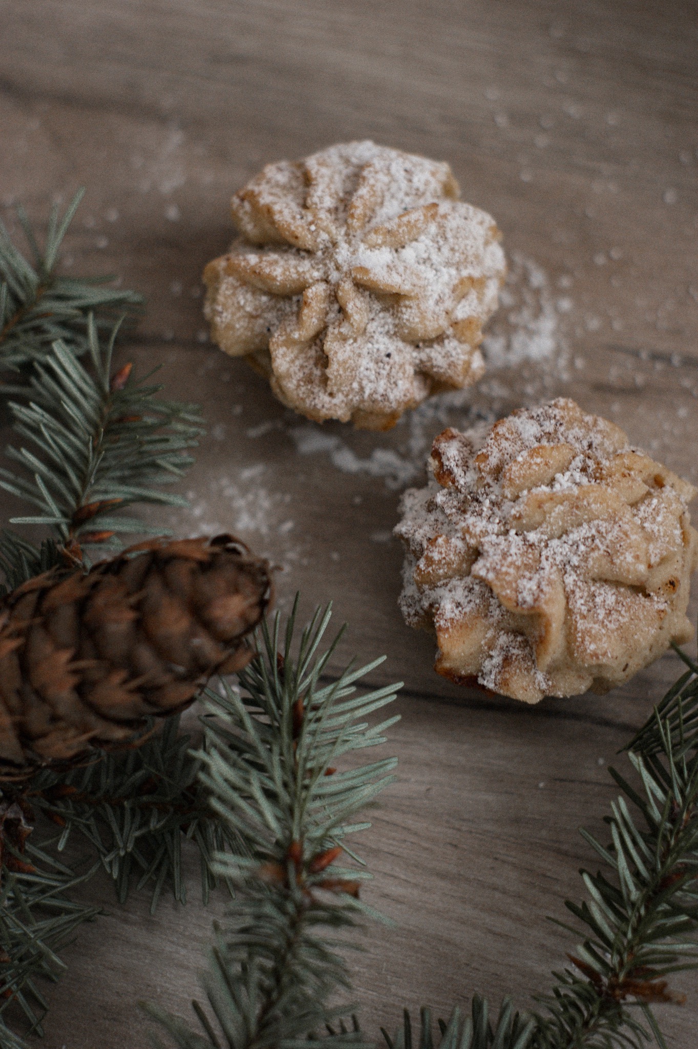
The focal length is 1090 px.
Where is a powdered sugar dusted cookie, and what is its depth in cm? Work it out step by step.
Position in the image: (548, 555)
Endpoints: (395, 532), (689, 572)
Size in the image = sqrt((689 - 395)^2 + (572 - 532)^2) = 297 px
Actual size: about 5.8 cm
Depth = focal length * actual size / size in the image = 1090 * 5.8 / 297 = 21.3 cm
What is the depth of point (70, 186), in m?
0.27
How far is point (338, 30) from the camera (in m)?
0.27
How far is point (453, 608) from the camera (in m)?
0.21
